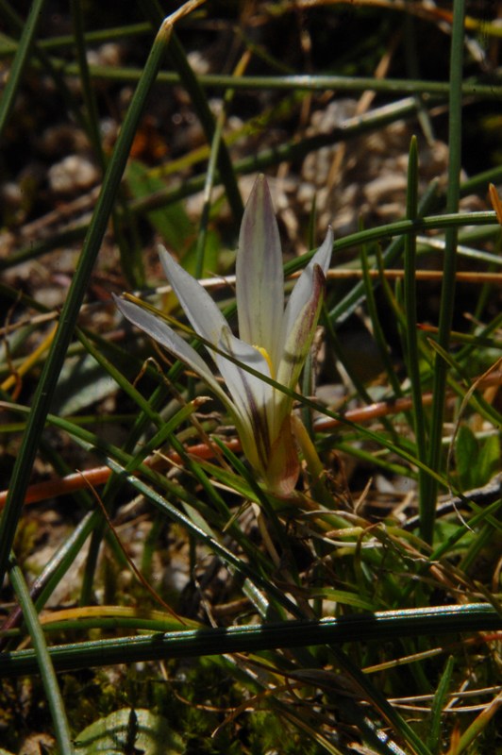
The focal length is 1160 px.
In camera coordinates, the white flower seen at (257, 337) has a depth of 10.2 cm.
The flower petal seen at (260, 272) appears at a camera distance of 10.0 cm.
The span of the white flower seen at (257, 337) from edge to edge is 1.6 cm.
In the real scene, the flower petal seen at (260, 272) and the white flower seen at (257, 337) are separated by 0.6 cm, point to point.
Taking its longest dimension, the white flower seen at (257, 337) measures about 2.7 cm.
